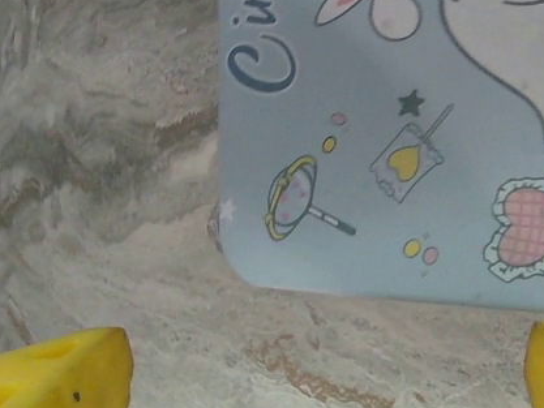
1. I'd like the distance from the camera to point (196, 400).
around 0.254 m
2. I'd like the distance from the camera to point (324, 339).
around 0.209 m
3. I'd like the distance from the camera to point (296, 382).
around 0.218 m
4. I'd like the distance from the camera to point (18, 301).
around 0.356 m
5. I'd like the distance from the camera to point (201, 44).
around 0.252 m
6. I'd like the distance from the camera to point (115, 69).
around 0.294 m
